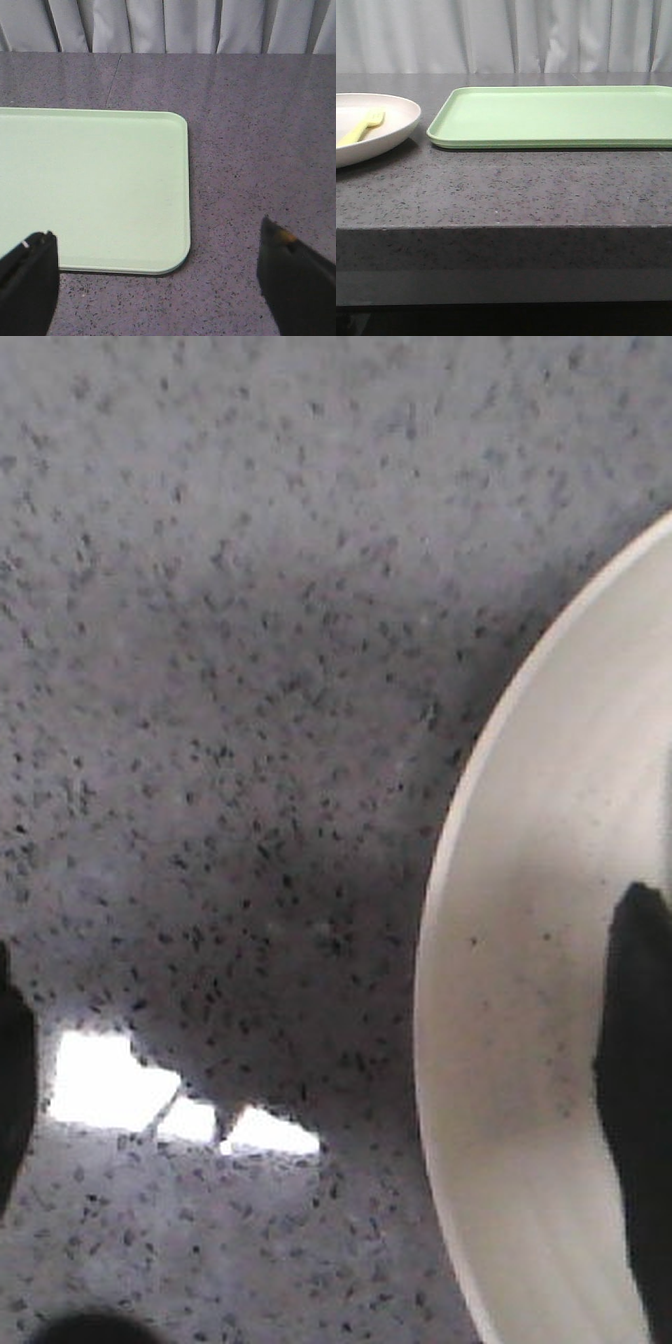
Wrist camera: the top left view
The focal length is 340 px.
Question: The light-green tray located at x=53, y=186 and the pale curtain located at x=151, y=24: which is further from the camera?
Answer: the pale curtain

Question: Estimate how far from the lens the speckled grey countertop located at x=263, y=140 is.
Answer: 19.0 in

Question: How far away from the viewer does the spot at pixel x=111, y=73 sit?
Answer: 25.0 in

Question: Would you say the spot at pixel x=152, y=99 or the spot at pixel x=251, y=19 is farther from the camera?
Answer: the spot at pixel x=251, y=19

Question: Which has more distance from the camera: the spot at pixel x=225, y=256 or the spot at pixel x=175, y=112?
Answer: the spot at pixel x=175, y=112

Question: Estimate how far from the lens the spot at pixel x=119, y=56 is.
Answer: 27.1 in

